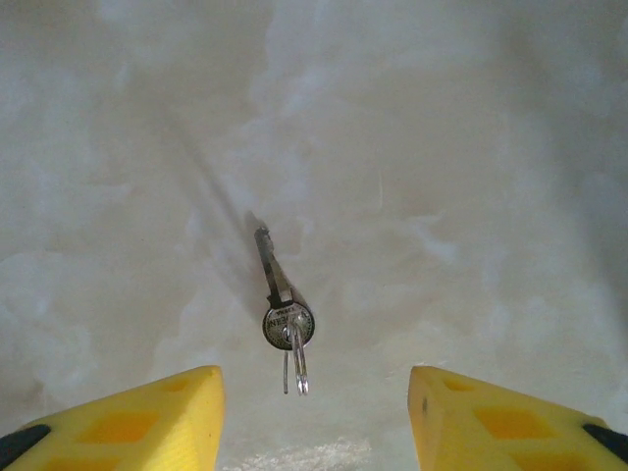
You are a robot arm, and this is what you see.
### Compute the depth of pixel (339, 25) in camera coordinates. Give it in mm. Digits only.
110

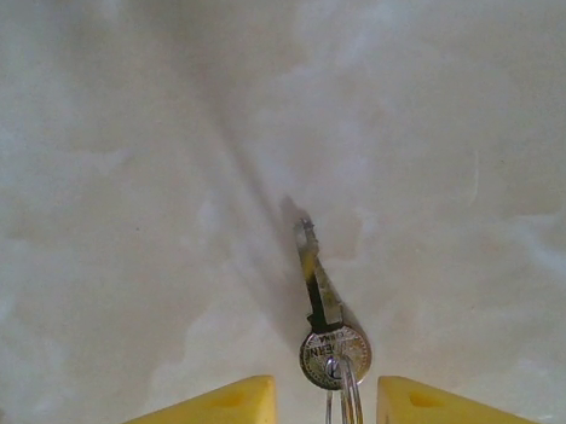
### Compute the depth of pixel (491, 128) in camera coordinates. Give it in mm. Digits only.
95

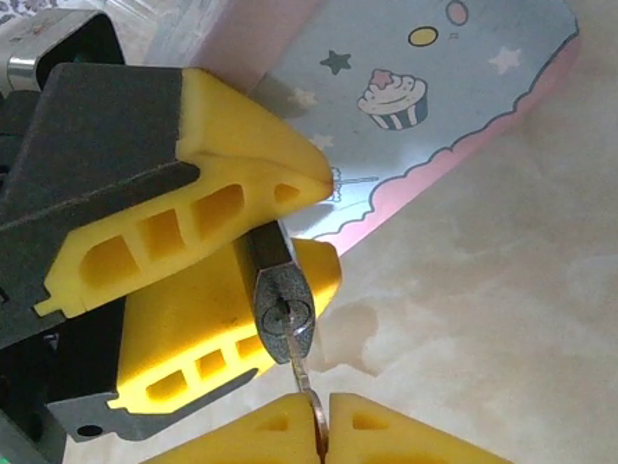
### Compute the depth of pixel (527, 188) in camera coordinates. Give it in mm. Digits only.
177

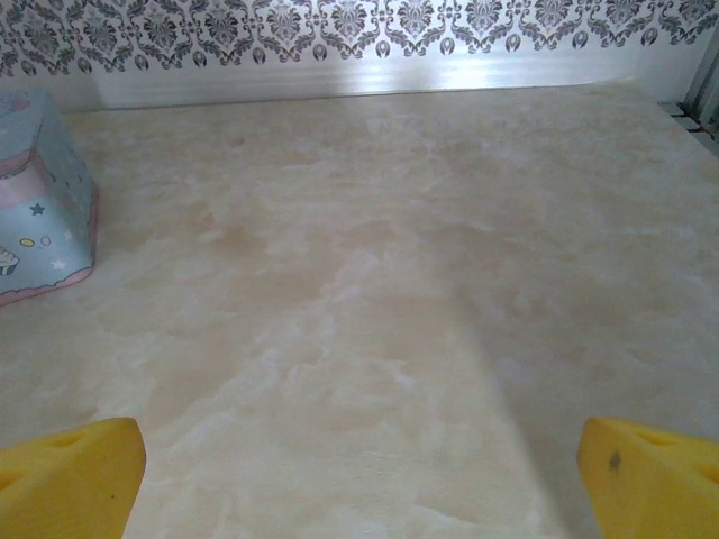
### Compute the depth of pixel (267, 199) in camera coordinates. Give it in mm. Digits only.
316

